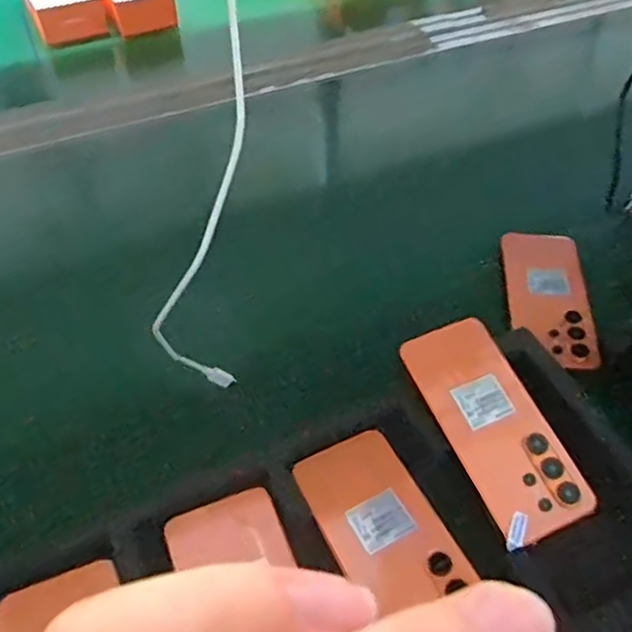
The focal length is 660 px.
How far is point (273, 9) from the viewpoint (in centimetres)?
151.3

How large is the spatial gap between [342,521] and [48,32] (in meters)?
0.908

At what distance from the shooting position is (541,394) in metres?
0.555

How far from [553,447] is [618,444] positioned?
81mm

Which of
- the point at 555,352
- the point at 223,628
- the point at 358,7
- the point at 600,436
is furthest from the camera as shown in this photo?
the point at 358,7

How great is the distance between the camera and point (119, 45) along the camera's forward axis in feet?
3.410

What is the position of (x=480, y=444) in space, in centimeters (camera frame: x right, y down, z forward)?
(12.2, 9.5, 48.6)

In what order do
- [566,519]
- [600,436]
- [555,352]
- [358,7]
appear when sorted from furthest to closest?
[358,7] > [555,352] > [600,436] > [566,519]

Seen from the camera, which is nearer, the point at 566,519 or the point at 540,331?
the point at 566,519

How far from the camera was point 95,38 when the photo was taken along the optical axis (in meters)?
1.028

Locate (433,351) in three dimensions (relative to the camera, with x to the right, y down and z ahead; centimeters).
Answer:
(9.2, 2.8, 51.7)

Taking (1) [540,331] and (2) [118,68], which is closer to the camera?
(1) [540,331]

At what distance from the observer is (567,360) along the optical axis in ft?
1.947

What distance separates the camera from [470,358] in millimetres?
518

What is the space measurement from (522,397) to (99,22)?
88.2 centimetres

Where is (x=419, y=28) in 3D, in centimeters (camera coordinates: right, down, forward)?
(16.1, -44.6, 101.6)

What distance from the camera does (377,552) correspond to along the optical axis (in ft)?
1.449

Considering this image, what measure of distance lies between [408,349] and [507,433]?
0.097m

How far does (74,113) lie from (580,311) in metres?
0.844

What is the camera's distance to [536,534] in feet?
1.474

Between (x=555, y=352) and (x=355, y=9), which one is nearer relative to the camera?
(x=555, y=352)

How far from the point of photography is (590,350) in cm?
59.4

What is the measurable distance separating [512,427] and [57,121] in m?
0.884
